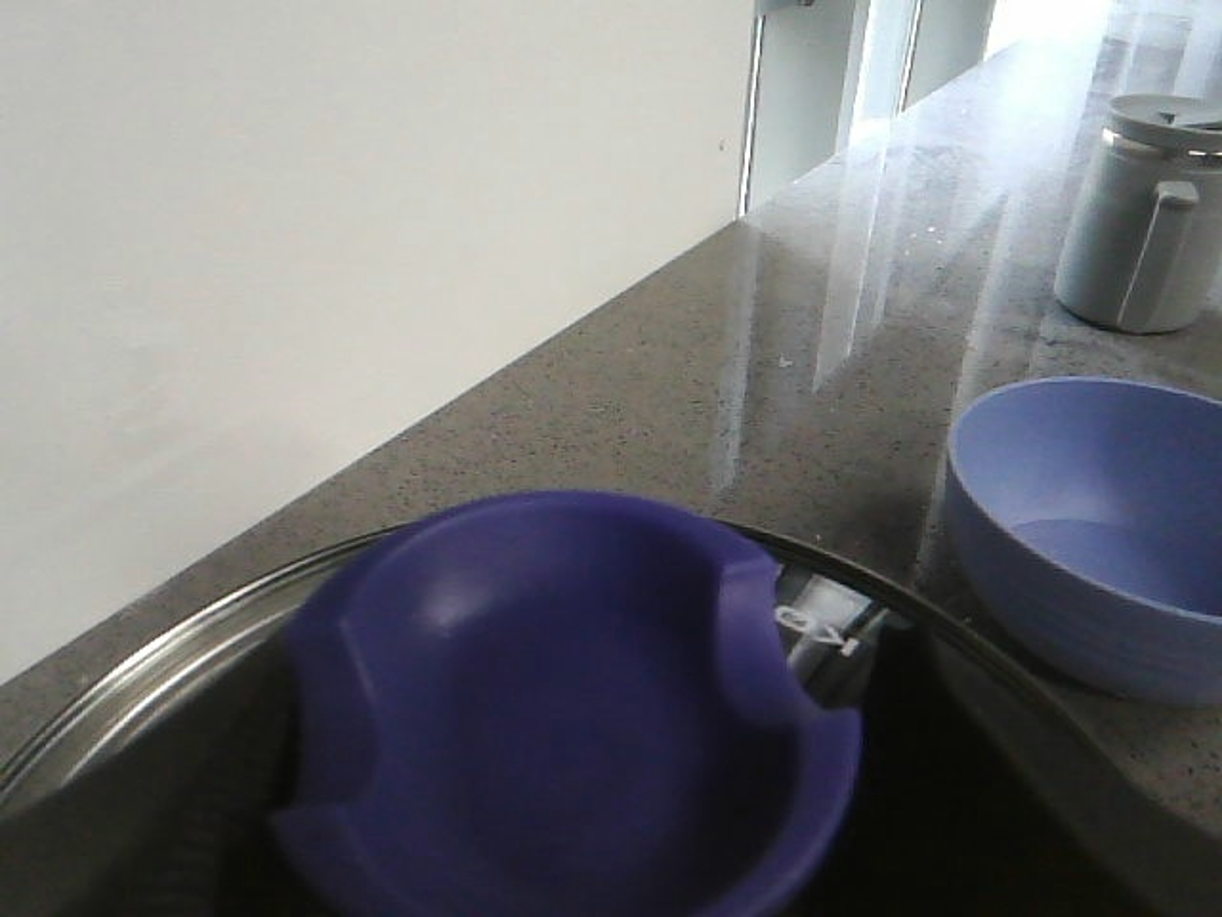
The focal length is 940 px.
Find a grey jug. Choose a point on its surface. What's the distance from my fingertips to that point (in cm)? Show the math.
Where the fingertips would meet: pixel (609, 687), depth ≈ 11.6 cm
Grey jug: pixel (1142, 213), depth ≈ 54.2 cm
Forward = object depth - fingertip depth = 54.2 - 11.6 = 42.6 cm
Right of the fingertips ≈ 30.3 cm
Down from the fingertips ≈ -15.1 cm
Distance = sqrt(forward^2 + right^2 + down^2) = sqrt(42.6^2 + 30.3^2 + (-15.1)^2) = 54.4 cm
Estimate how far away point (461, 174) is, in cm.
45.3
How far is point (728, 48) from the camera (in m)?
0.637
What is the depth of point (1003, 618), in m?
0.351
